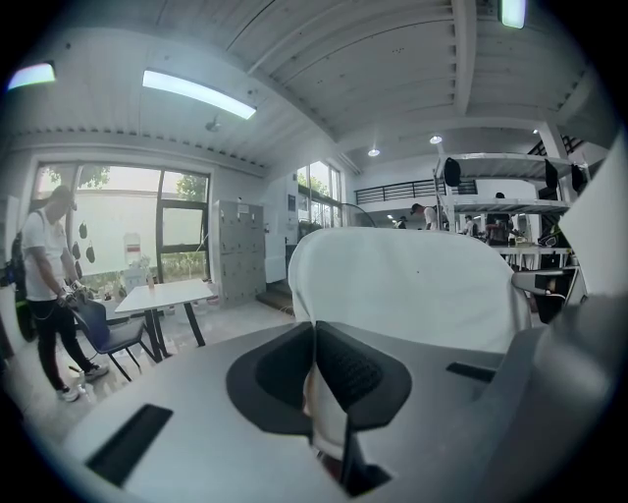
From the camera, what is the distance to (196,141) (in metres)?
1.993

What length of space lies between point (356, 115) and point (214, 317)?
405.9 centimetres

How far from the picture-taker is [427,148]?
518.2cm

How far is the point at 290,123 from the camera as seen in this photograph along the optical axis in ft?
6.587

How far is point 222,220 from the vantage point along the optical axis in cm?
242.3

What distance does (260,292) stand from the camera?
314.3 cm

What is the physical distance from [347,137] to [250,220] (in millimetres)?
2446

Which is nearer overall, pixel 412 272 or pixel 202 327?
pixel 412 272

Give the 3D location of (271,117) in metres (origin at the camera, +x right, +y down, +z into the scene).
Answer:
(-0.648, -1.994, 1.826)

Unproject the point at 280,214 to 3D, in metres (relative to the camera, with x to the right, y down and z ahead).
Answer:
(-0.949, -0.909, 4.151)

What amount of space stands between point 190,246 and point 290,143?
295.1 cm

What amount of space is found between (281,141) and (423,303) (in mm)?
3242

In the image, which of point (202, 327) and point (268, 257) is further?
point (268, 257)

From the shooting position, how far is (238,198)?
274.0 cm

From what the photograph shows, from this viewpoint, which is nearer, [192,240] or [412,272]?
[412,272]

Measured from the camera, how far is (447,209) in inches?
45.49

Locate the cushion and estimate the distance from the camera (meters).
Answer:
(412, 286), 0.164 meters

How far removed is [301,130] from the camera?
219.9cm
